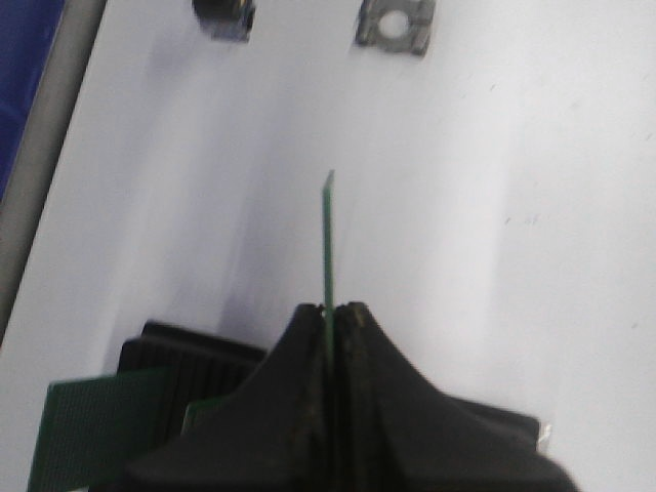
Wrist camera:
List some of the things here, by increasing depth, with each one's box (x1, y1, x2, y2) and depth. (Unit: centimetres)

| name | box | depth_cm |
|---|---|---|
| black metal part | [117, 304, 332, 492] | 6.5 |
| black metal part | [335, 303, 576, 492] | 6.6 |
| black metal part | [451, 397, 540, 450] | 29.2 |
| metal bracket | [537, 422, 552, 454] | 30.2 |
| black metal part | [118, 321, 266, 445] | 31.3 |

